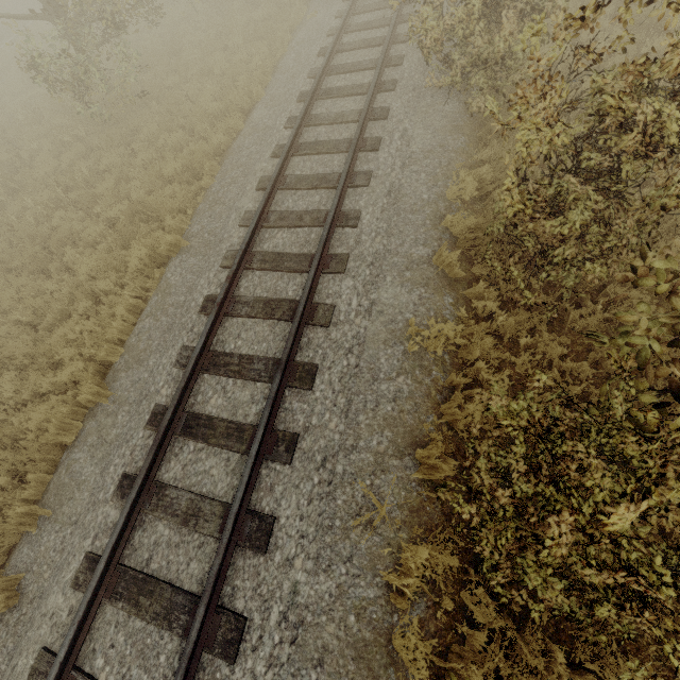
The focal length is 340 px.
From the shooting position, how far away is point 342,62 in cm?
898

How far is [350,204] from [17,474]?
7996 mm

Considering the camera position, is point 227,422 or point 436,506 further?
point 227,422

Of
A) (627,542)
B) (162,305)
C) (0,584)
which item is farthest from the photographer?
(162,305)

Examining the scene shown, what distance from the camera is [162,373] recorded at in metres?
5.71

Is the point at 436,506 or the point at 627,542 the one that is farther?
the point at 436,506

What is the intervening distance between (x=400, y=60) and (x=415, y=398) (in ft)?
27.6

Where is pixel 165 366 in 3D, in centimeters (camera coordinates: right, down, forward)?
(-297, 44, 577)

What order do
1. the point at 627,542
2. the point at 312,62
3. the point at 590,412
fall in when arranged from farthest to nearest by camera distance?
the point at 312,62
the point at 590,412
the point at 627,542

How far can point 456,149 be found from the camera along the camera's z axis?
6.83 m

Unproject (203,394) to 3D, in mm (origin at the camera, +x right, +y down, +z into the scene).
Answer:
(-2138, 857, 5324)

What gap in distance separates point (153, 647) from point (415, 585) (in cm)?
312

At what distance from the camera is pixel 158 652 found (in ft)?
12.8

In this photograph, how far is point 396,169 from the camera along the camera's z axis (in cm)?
677

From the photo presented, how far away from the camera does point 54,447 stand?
588 centimetres

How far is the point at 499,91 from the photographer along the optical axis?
255 inches

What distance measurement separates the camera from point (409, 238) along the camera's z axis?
5969 millimetres

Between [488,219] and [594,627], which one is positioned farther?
[488,219]

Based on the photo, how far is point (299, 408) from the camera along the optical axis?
4.85m

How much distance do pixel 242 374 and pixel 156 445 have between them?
1532mm

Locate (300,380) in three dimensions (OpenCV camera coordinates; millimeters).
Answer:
(-584, 599, 4980)

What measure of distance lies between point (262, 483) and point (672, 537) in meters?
4.77

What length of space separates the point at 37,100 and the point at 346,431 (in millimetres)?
19077
